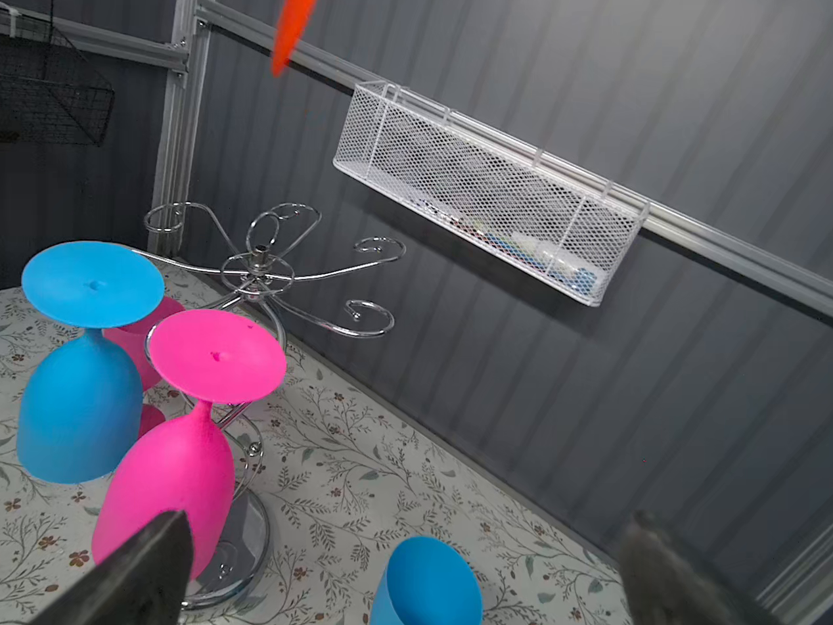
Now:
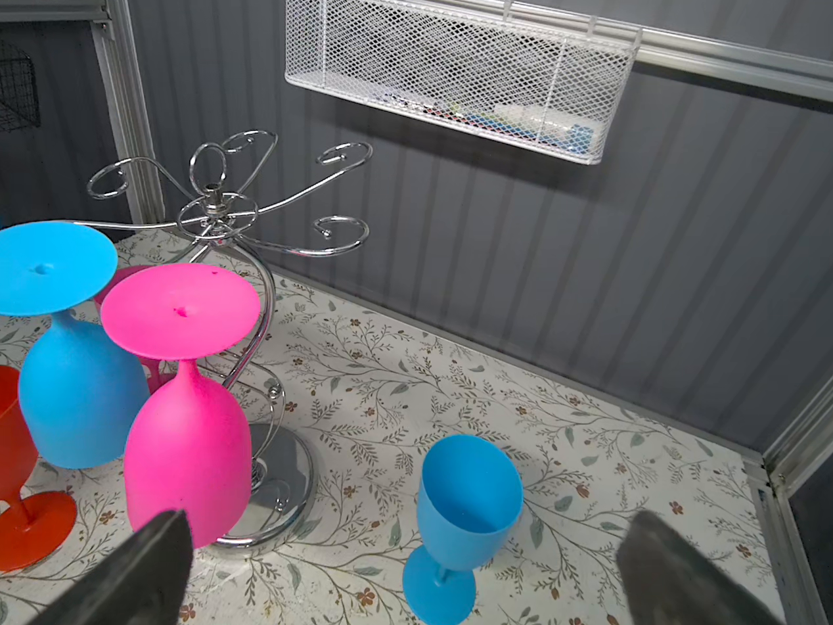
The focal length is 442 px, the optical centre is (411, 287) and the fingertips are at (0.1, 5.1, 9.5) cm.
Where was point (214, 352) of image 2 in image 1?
[237, 401]
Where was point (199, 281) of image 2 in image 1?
[237, 332]
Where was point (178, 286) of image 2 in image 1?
[219, 332]
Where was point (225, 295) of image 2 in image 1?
[257, 350]
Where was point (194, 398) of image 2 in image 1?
[198, 439]
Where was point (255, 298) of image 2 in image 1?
[282, 359]
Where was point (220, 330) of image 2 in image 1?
[248, 381]
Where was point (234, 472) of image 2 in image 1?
[210, 521]
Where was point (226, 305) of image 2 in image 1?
[256, 360]
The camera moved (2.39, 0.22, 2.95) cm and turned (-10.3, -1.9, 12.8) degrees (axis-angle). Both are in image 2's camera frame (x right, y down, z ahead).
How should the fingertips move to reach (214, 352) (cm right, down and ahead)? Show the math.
In image 1: (237, 401)
Lens distortion: small
With the camera's turn undone = (237, 401) rotated by (10.3, 1.9, -12.8) degrees = (279, 351)
Parallax in x = 279 - 214 = 65 px
Pixels from centre = 279 - 411 = -132 px
Depth = (focal length * move right - pixels from centre * move ahead) / parallax = (442 * 2.39 - (-132) * 2.95) / 65 = (1056.38 - (-389.4)) / 65 = 1445.78 / 65 = 22.2 cm
Right of the camera: about -10.0 cm
Down from the camera: about 3.1 cm
Offset = (right, down, depth) - fingertips = (-10.0, 3.1, 22.2) - (0.1, 5.1, 9.5) = (-10.1, -2.0, 12.7) cm
Would the fingertips close on that exact spot? no
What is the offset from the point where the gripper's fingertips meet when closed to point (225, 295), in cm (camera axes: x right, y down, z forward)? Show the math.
In image 1: (257, 350)
Lens distortion: small
With the camera's turn undone = (257, 350) rotated by (10.3, 1.9, -12.8) degrees = (284, 301)
Parallax in x = 284 - 225 = 59 px
Pixels from centre = 284 - 411 = -127 px
Depth = (focal length * move right - pixels from centre * move ahead) / parallax = (442 * 2.39 - (-127) * 2.95) / 59 = (1056.38 - (-374.65)) / 59 = 1431.03 / 59 = 24.3 cm
Right of the camera = (x - centre x) * depth / focal length = (225 - 411) * 24.3 / 442 = -10.2 cm
Down from the camera = (y - centre y) * depth / focal length = (295 - 287) * 24.3 / 442 = 0.4 cm
Offset = (right, down, depth) - fingertips = (-10.2, 0.4, 24.3) - (0.1, 5.1, 9.5) = (-10.3, -4.7, 14.8) cm
Would the fingertips close on that exact spot? no
